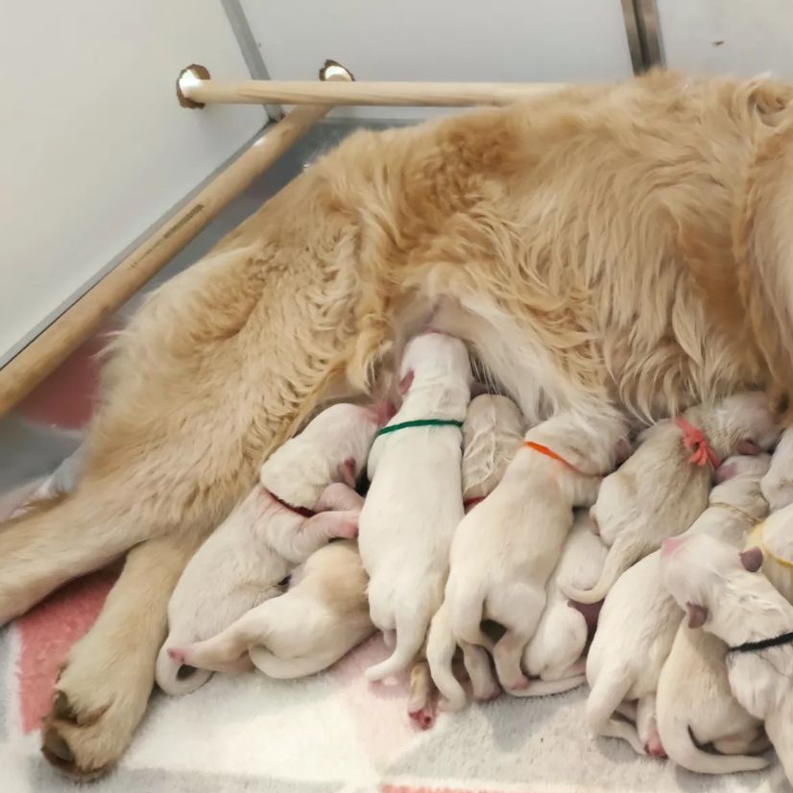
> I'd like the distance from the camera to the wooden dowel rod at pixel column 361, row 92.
Estimated at 108.0 cm.
